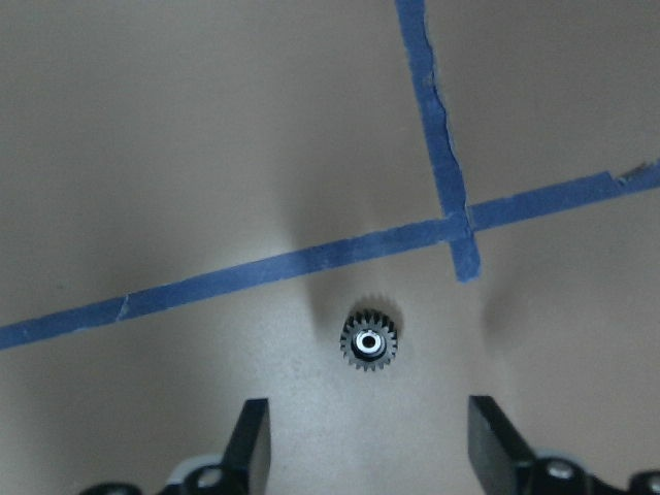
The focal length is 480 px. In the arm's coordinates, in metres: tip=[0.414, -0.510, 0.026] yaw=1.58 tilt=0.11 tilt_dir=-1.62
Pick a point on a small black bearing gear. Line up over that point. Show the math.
Small black bearing gear: at (369, 345)
Spot straight below the gripper: (371, 381)
Offset right in the picture ≈ 0.000 m
Offset up in the picture ≈ 0.016 m
Picture right, in the arm's axes = (cos(yaw), sin(yaw)) = (cos(1.58), sin(1.58)) = (-0.009, 1.000)
Picture up, in the arm's axes = (-sin(yaw), cos(yaw)) = (-1.000, -0.009)
Move = offset right × picture right + offset up × picture up = 0.000 × (-0.009, 1.000) + 0.016 × (-1.000, -0.009) = (-0.016, 0.000) m
Target = tip + move = (0.414, -0.510) + (-0.016, 0.000) = (0.398, -0.510) m
Length of the move = √((-0.016)² + 0.000²) = 0.016 m
Lined up before moving (within 0.02 m)? 0.016 < 0.02, so yes
